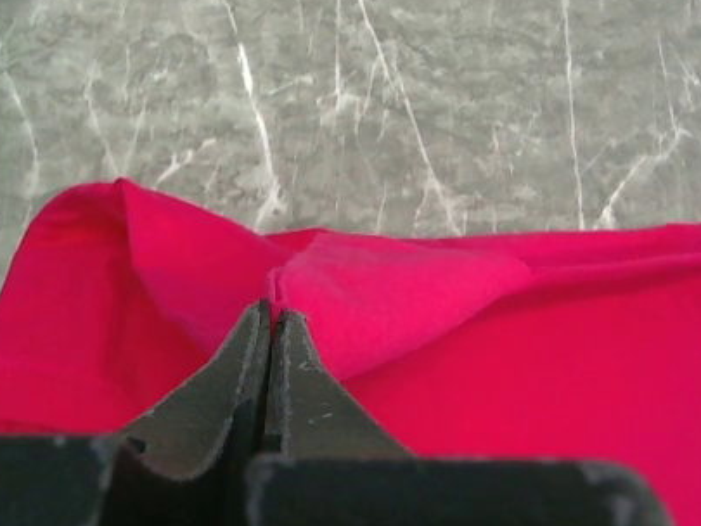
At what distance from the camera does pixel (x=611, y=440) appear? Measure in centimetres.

44.2 centimetres.

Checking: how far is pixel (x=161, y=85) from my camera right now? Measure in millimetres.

353 millimetres.

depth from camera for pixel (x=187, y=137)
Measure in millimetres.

352 millimetres.

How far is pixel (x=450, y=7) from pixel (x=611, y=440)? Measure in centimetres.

31.1 centimetres.

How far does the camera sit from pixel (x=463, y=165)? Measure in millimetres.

445 millimetres.

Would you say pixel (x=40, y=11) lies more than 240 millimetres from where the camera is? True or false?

True.

